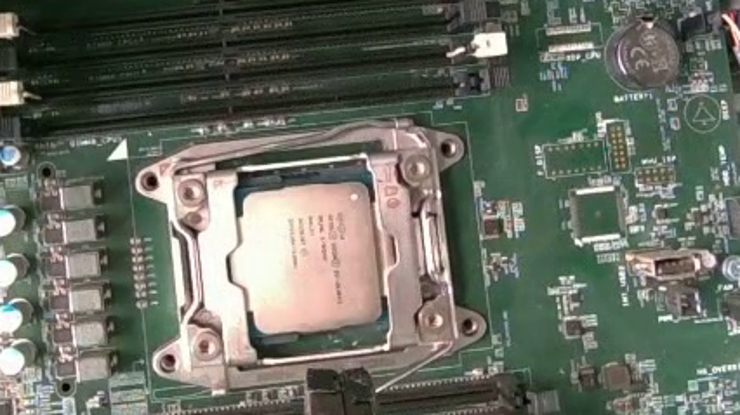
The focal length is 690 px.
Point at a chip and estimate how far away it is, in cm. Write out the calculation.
Location: (310, 237)
Opposite edges: (298, 187), (310, 332)
Apparent size = √((310 - 298)² + (332 - 187)²) = 145 px
True size ≈ 4.4 cm
Depth = focal length · true size / apparent size = 690 · 4.4 / 145 = 20.9 cm
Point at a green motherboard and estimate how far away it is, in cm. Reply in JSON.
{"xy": [23, 131], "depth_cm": 19.9}
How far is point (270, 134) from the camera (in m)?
0.216
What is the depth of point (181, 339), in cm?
20.8
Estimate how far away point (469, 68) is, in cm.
21.3
